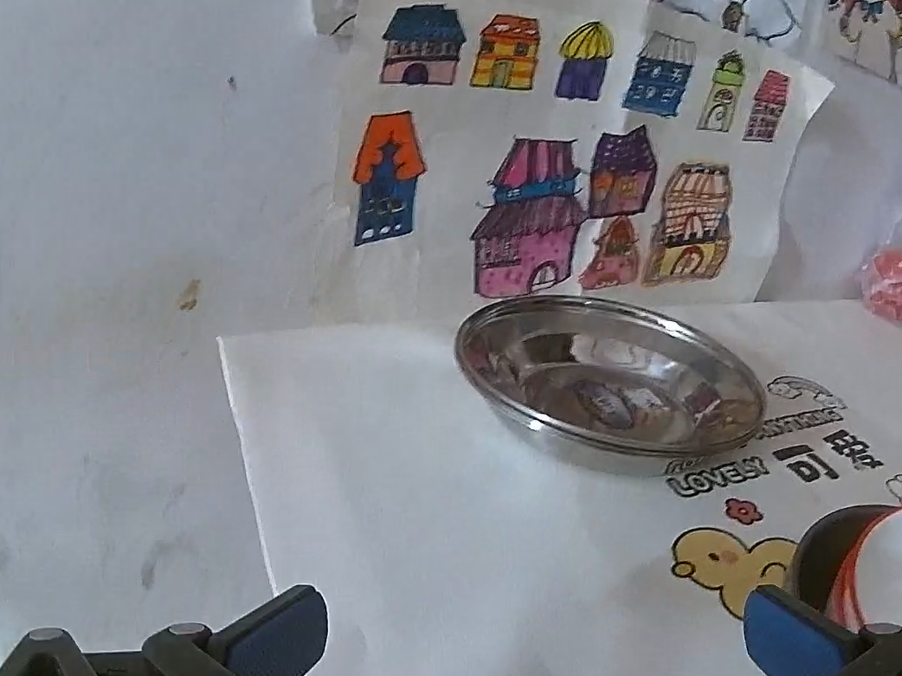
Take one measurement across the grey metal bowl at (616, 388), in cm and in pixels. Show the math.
Physical span ≈ 16.0 cm
Edges: (456, 351), (761, 419)
Span in pixels = sqrt((761 - 456)^2 + (419 - 351)^2) = 312 px
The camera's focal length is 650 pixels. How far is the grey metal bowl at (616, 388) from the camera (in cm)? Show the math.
Depth = focal length * physical span / span in pixels = 650 * 16.0 / 312 = 33.3 cm
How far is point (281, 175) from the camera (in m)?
0.33
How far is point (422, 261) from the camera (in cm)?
40.4
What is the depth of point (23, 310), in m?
0.29
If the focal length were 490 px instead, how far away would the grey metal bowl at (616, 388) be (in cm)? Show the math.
Depth = focal length * physical span / span in pixels = 490 * 16.0 / 312 = 25.1 cm
